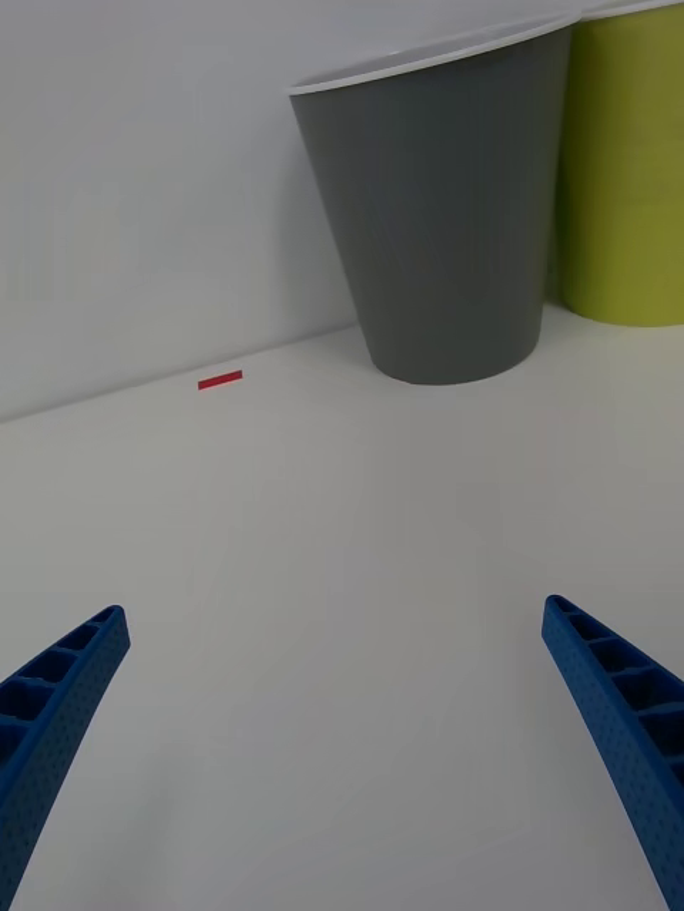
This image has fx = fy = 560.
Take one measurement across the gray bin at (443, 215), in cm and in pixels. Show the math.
Physical span ~ 27.9 cm
Edges: (430, 46), (515, 365)
Span in pixels = sqrt((515 - 430)**2 + (365 - 46)**2) = 330 px
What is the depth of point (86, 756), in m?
0.262
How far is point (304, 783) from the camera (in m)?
0.235
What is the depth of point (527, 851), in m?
0.201
